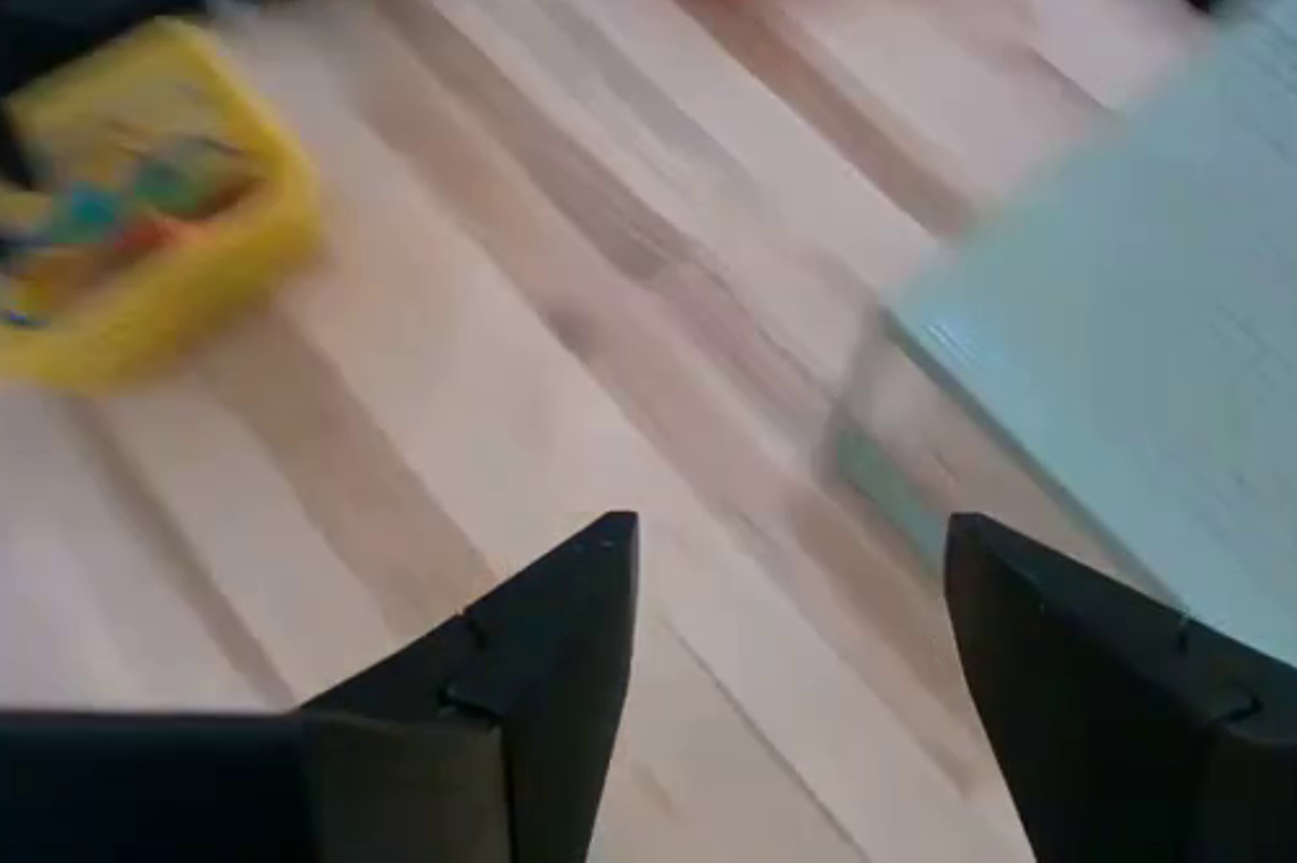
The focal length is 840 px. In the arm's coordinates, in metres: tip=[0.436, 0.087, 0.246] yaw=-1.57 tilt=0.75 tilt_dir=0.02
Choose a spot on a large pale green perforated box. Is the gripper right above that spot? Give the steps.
Large pale green perforated box: at (1254, 295)
Where the gripper would land: (756, 687)
Offset right in the image: about 0.152 m
Offset up in the image: about 0.104 m
Image right, in the arm's axes = (cos(yaw), sin(yaw)) = (cos(-1.57), sin(-1.57)) = (0.001, -1.000)
Image up, in the arm's axes = (-sin(yaw), cos(yaw)) = (1.000, 0.001)
Move = offset right * image right + offset up * image up = 0.152 * (0.001, -1.000) + 0.104 * (1.000, 0.001) = (0.104, -0.152) m
New position = tip + move = (0.436, 0.087) + (0.104, -0.152) = (0.540, -0.065) m
Length of the move = sqrt(0.104^2 + (-0.152)^2) = 0.184 m
Lined up (within 0.02 m)? 0.184 >= 0.02, so no
